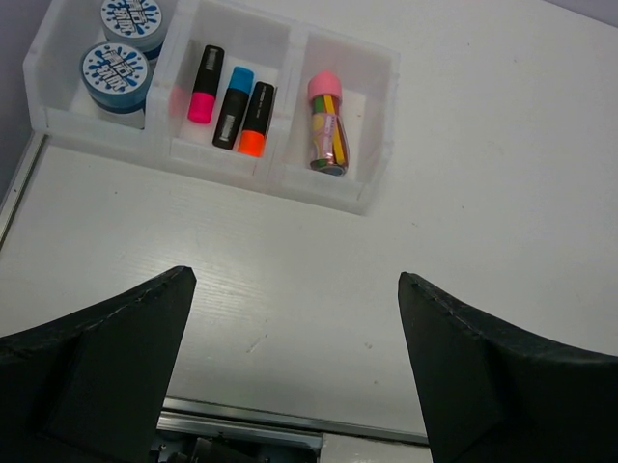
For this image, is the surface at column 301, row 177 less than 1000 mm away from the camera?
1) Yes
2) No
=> 1
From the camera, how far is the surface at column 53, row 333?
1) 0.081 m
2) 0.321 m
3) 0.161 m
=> 1
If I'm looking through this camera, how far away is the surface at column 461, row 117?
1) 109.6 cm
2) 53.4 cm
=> 2
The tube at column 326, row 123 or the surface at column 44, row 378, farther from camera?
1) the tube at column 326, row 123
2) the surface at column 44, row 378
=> 1
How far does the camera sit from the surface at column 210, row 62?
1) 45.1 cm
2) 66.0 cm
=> 1
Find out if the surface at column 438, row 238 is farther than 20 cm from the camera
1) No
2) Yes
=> 2
